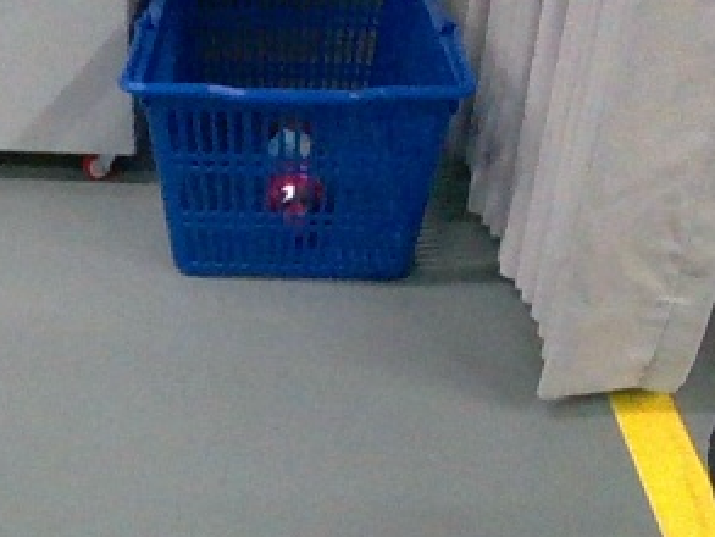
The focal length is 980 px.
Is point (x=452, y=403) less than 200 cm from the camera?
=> yes
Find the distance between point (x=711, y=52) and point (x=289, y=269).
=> Just about 46.6 cm.
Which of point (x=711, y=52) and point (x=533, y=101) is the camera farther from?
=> It would be point (x=533, y=101).
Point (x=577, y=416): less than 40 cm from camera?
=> no
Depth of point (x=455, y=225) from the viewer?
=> 114.2 cm, roughly.
